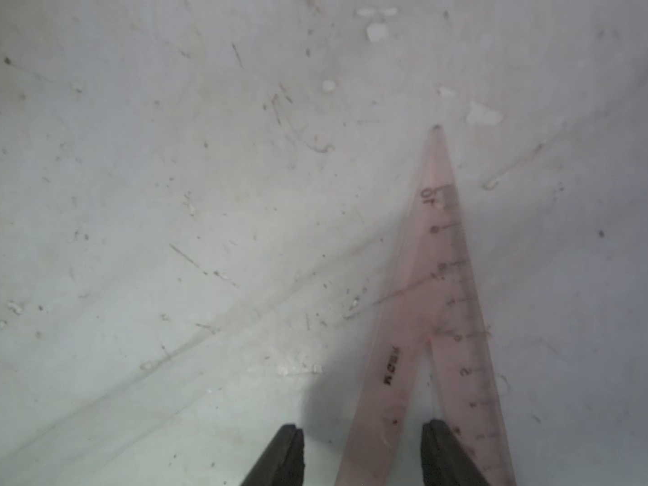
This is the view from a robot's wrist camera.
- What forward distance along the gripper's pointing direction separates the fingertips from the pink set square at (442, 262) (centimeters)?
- Approx. 2 cm
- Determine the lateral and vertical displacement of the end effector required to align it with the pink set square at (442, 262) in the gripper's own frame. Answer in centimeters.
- Right 2 cm and up 5 cm
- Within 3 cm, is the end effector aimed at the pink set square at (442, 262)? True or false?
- False
